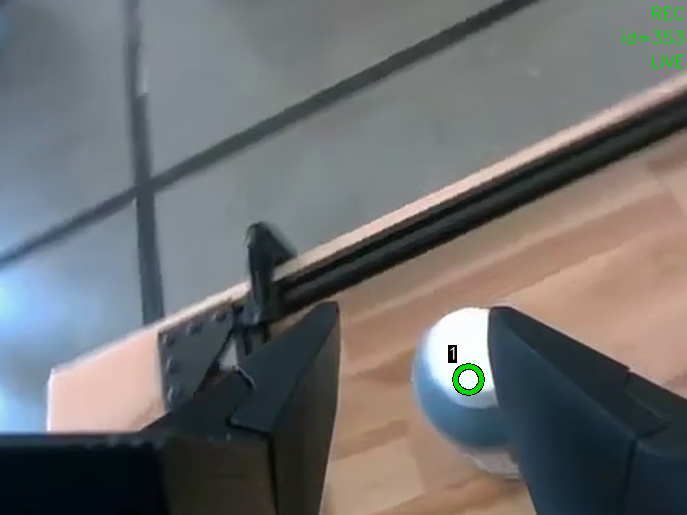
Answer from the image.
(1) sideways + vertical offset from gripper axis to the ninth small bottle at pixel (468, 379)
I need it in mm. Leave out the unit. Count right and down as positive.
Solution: [+28, +64]
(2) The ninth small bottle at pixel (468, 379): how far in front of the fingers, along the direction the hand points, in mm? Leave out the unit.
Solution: 71
